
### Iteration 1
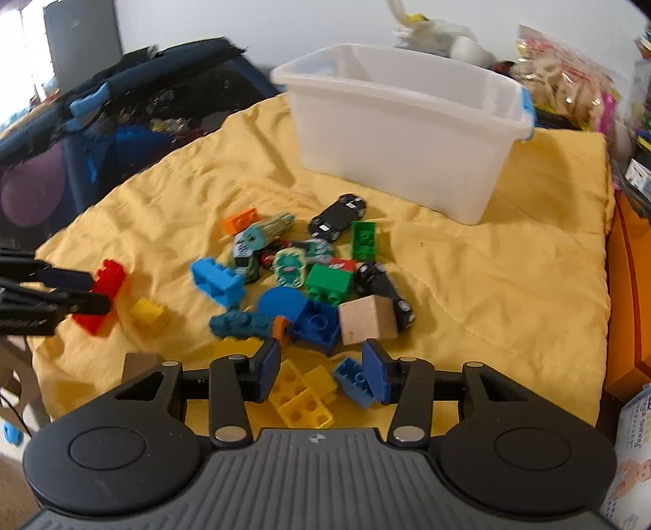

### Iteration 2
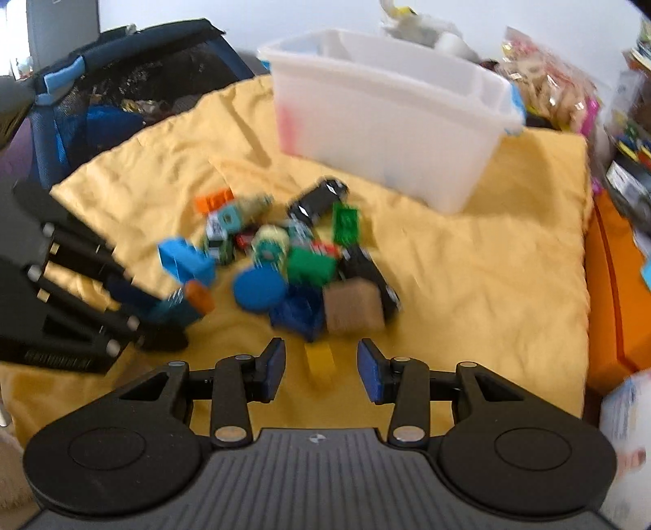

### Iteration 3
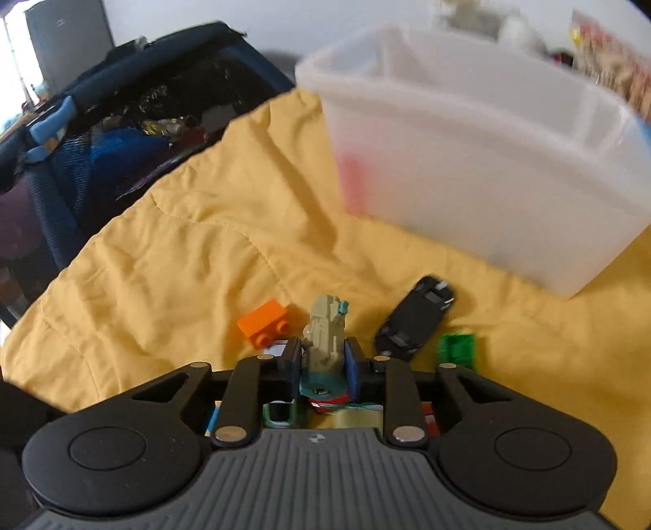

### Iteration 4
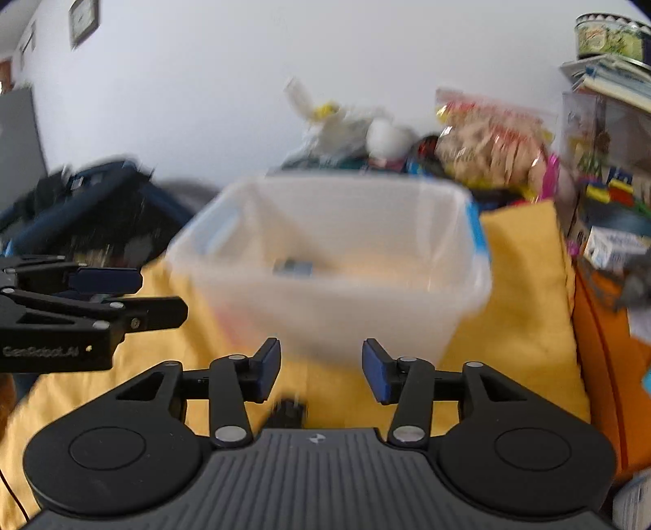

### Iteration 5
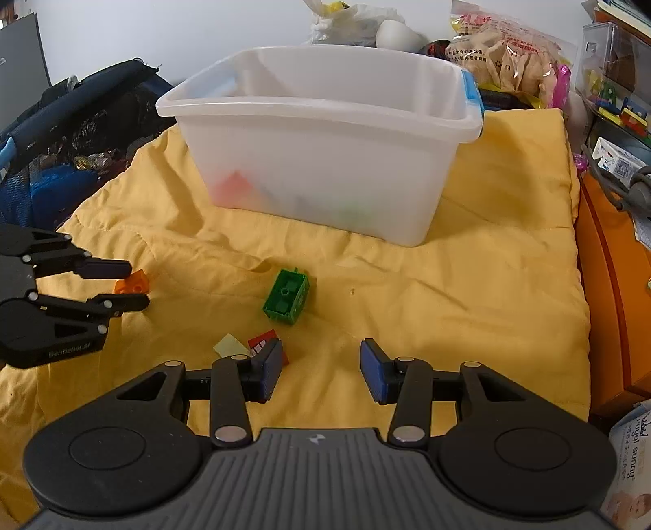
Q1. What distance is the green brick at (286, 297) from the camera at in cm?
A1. Approximately 21.7 cm.

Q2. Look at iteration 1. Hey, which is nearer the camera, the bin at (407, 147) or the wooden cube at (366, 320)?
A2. The wooden cube.

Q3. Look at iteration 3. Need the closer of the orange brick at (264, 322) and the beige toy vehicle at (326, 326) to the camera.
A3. The beige toy vehicle.

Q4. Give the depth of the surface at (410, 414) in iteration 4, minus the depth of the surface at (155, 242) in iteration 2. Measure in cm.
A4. -17.5 cm.

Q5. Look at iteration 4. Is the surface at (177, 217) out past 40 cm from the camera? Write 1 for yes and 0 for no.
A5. 1

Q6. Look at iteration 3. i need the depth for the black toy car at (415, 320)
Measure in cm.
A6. Approximately 18.3 cm.

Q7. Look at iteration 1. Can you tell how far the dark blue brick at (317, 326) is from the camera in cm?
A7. Approximately 21.6 cm.

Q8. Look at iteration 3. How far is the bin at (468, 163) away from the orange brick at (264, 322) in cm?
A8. Approximately 16.1 cm.

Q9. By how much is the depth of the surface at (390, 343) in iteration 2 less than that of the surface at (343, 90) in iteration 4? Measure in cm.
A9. 41.2 cm.

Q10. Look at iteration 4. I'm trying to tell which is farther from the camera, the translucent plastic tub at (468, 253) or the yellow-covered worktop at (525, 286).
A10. The yellow-covered worktop.

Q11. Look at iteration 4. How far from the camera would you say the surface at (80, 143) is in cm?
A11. Approximately 97.9 cm.

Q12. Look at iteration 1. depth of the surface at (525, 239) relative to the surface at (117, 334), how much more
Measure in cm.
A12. Approximately 6.6 cm.

